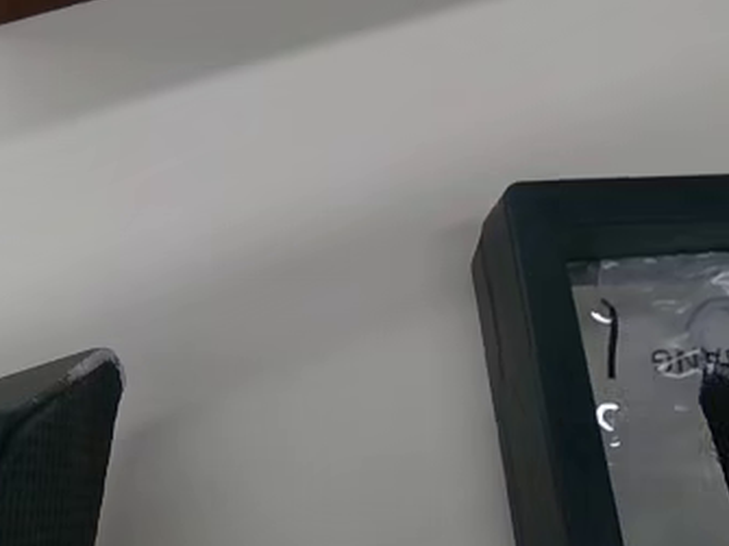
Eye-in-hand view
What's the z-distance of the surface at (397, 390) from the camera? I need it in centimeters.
11.4
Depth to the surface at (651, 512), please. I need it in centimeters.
10.4
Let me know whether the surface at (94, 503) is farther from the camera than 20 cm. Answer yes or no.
No.
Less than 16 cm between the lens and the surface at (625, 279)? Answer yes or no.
Yes.
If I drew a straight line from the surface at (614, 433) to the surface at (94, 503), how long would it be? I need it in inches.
2.5
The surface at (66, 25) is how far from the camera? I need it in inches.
5.2
